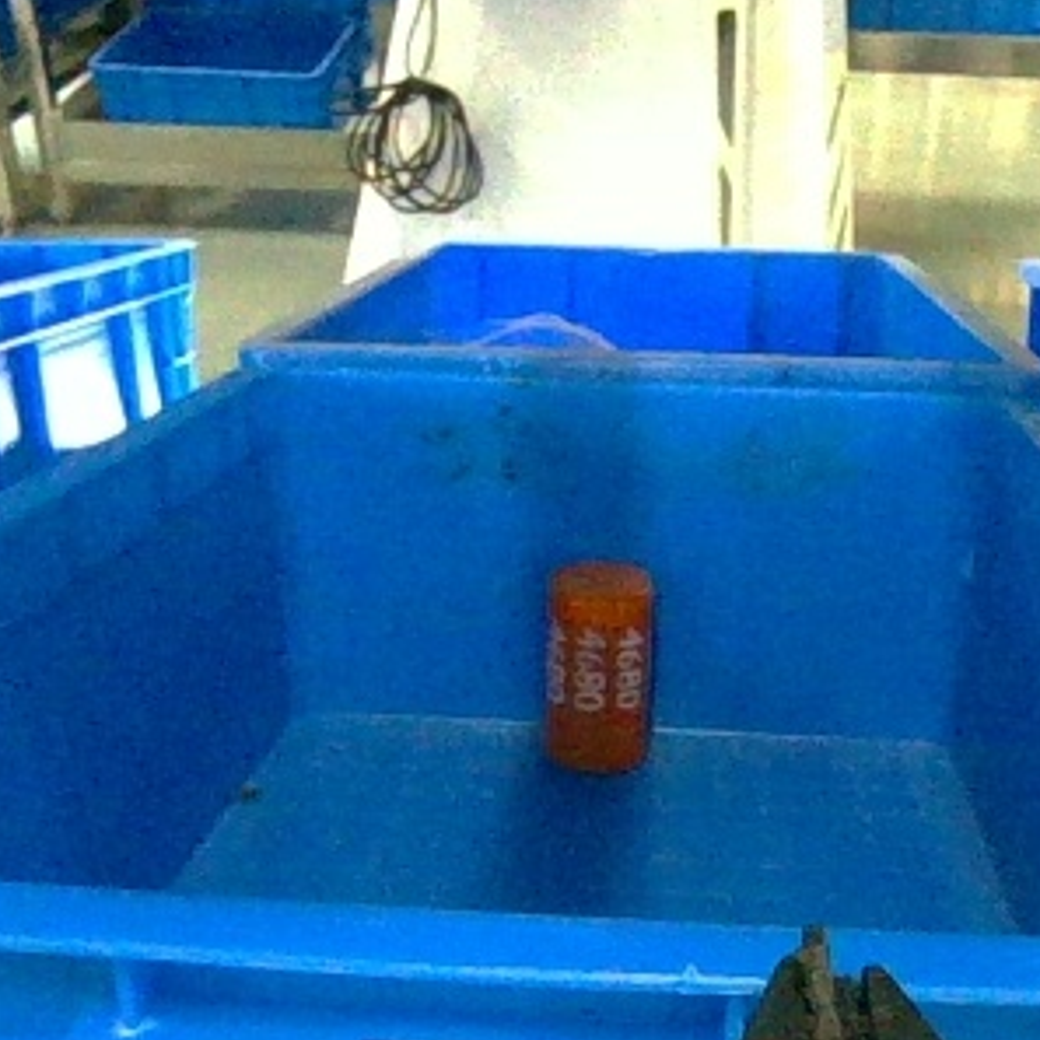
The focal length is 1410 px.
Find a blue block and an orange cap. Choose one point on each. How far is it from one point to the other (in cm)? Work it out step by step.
Blue block: pixel (194, 968), depth ≈ 19.6 cm
Orange cap: pixel (600, 600), depth ≈ 56.0 cm
Difference in the image plane ≈ 8.0 cm
Depth difference = 56.0 - 19.6 = 36.4 cm
Straight-line distance = √(difference in the image plane² + depth difference²) = √(8.0² + 36.4²) = 37.3 cm
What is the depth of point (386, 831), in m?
0.542
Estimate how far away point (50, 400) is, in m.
0.806
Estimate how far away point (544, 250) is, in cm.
100.6
